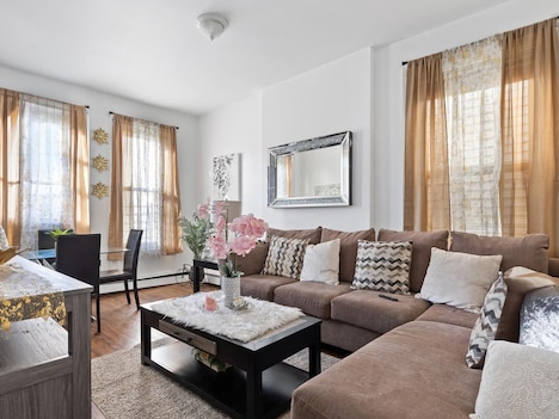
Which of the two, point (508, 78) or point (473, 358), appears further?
point (508, 78)

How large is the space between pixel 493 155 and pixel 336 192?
1.44 meters

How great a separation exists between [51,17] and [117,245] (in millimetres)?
2763

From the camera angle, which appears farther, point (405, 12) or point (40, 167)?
point (40, 167)

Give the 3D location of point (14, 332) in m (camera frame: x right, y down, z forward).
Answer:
(-1.14, 0.53, 1.30)

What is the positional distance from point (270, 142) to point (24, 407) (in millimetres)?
3657

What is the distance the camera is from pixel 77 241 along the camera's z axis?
9.16ft

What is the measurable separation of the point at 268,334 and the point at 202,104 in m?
4.16

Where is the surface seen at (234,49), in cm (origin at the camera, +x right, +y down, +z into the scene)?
(-47, -164, 330)

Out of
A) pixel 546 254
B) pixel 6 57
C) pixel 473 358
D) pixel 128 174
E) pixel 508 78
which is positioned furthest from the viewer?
pixel 128 174

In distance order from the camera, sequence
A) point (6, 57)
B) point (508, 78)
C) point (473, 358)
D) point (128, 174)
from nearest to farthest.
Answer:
point (473, 358), point (508, 78), point (6, 57), point (128, 174)

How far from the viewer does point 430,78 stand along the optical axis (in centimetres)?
303

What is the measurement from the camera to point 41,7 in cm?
251

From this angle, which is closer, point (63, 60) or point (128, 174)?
point (63, 60)

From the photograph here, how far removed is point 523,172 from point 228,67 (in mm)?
3058

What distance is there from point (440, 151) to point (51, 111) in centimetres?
441

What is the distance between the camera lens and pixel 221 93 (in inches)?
180

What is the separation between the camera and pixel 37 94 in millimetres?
3763

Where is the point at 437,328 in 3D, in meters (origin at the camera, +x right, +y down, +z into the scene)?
(0.85, 0.65, 1.76)

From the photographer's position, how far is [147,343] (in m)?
2.19

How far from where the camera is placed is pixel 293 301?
2.64m

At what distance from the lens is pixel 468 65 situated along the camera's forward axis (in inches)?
112

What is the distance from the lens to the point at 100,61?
3440mm
